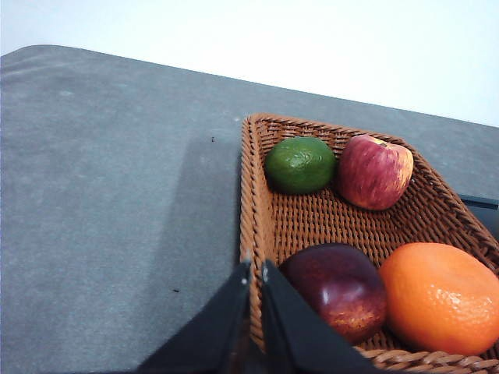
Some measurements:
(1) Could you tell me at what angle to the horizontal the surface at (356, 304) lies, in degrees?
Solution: 42
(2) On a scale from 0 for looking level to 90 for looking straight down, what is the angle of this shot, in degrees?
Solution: 32
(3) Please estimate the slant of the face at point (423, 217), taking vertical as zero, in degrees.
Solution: 26
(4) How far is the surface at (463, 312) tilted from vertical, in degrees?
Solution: 50
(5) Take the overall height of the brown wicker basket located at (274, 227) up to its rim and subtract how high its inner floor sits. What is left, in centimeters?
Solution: 5
